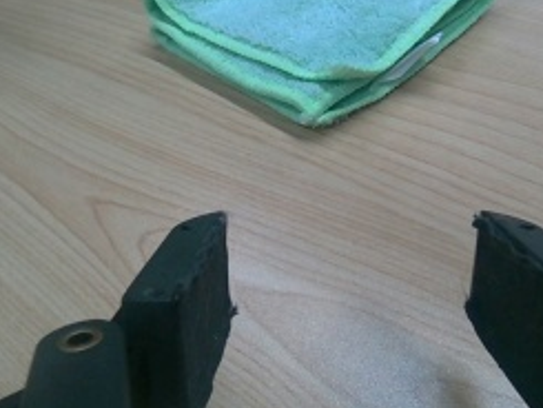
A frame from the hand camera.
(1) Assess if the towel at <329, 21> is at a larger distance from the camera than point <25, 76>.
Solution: no
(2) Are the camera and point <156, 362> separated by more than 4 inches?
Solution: no
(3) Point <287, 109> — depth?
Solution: About 19.0 centimetres from the camera.
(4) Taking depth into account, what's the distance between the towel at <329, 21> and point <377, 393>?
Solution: 15.4 centimetres or so.
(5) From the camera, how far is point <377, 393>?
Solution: It's about 11.8 centimetres away.
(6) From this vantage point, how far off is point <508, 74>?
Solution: About 19.3 centimetres.
